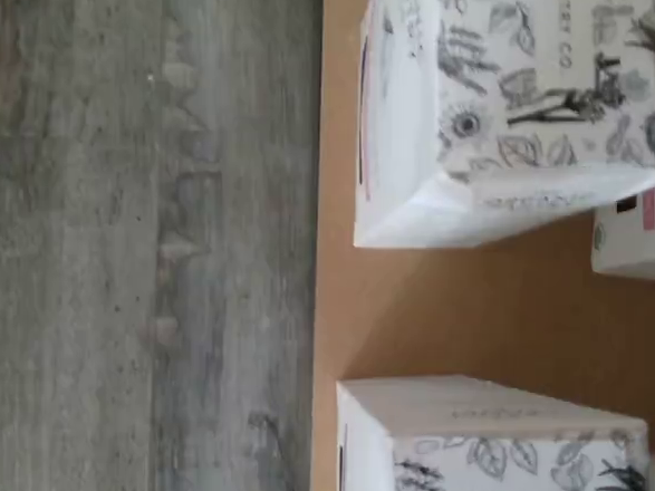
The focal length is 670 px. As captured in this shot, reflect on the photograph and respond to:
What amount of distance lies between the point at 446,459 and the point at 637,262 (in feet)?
0.663

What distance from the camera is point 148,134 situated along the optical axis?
1.368ft

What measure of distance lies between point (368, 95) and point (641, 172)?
14.0 cm

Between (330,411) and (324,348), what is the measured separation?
0.031 m

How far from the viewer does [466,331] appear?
0.347m

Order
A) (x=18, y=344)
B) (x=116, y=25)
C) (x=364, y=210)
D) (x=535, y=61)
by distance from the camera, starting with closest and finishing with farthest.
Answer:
(x=535, y=61) → (x=364, y=210) → (x=18, y=344) → (x=116, y=25)

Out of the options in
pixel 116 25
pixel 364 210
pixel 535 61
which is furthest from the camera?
pixel 116 25

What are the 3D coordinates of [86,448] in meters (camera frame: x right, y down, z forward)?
(-0.139, 0.117, 0.393)

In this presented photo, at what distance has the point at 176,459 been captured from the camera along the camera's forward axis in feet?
1.303

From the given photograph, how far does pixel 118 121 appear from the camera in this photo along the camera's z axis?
0.416m

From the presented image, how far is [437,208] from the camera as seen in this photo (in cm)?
20.7

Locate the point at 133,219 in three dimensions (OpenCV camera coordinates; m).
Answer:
(-0.118, -0.016, 0.410)

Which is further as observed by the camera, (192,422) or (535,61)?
(192,422)

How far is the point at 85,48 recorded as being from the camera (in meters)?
0.419

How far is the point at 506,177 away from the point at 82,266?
0.304 meters

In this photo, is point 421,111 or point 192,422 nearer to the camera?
point 421,111

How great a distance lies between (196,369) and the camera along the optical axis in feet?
1.326

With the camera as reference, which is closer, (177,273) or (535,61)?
(535,61)

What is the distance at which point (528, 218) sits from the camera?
221 millimetres

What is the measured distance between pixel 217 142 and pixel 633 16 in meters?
0.289

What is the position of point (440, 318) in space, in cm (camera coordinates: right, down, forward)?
(5.8, 3.8, 34.7)

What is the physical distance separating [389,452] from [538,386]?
0.209 metres

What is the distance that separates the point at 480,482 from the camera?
156mm
